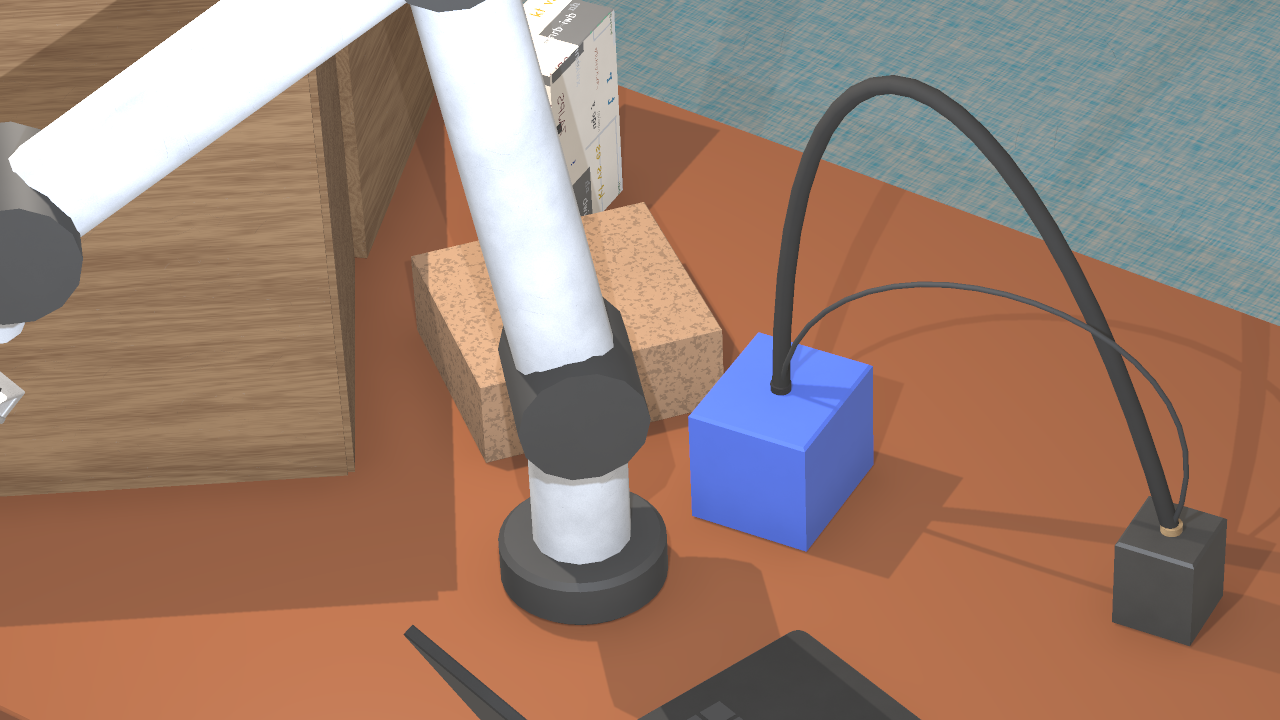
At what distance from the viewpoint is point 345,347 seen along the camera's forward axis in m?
2.932

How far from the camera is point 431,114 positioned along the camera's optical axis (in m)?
3.290

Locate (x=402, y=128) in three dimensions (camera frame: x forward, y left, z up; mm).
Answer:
(3215, 172, 167)

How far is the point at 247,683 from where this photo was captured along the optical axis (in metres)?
2.798

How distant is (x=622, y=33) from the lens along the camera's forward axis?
4645 millimetres

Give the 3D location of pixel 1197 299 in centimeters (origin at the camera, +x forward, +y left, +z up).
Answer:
(307.7, -38.6, 4.2)

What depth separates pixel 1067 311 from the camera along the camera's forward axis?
3071 millimetres

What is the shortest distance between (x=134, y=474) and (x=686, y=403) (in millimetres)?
372

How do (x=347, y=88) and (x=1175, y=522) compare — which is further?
(x=347, y=88)

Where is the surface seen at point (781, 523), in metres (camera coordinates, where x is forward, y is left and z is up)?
(2.872, -0.091, -0.106)

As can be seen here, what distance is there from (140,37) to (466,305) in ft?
1.175

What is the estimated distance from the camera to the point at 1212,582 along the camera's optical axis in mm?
2797

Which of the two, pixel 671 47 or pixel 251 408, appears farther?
pixel 671 47

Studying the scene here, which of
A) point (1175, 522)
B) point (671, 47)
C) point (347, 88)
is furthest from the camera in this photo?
point (671, 47)

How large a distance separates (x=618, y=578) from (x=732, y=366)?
174 mm

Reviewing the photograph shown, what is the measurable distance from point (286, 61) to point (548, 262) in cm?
22.7

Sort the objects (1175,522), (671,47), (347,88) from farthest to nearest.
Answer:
(671,47), (347,88), (1175,522)

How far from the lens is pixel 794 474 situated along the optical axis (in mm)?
2841

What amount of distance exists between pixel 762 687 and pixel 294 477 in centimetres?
38.5

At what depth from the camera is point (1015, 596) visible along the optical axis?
9.306 ft

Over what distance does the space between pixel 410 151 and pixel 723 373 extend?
378mm

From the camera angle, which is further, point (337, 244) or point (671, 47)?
point (671, 47)

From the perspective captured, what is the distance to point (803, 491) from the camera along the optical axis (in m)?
2.846
